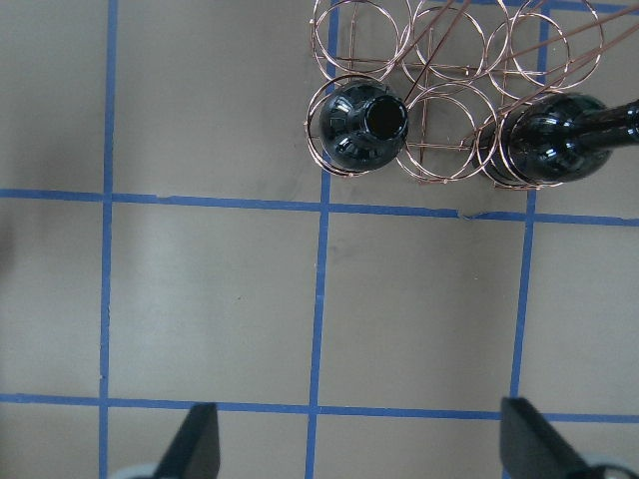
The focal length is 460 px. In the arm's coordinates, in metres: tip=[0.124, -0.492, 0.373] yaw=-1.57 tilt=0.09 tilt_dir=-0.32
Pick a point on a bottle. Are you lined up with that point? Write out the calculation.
Bottle: at (362, 117)
Going straight down, the gripper lands at: (324, 282)
Error right in the picture: about 0.019 m
Error up in the picture: about 0.128 m
Picture right, in the arm's axes = (cos(yaw), sin(yaw)) = (cos(-1.57), sin(-1.57)) = (0.001, -1.000)
Picture up, in the arm's axes = (-sin(yaw), cos(yaw)) = (1.000, 0.001)
Move = error right * picture right + error up * picture up = 0.019 * (0.001, -1.000) + 0.128 * (1.000, 0.001) = (0.128, -0.019) m
New position = tip + move = (0.124, -0.492) + (0.128, -0.019) = (0.252, -0.511) m
Length of the move = sqrt(0.128^2 + (-0.019)^2) = 0.129 m
Lined up (within 0.02 m)? 0.129 >= 0.02, so no
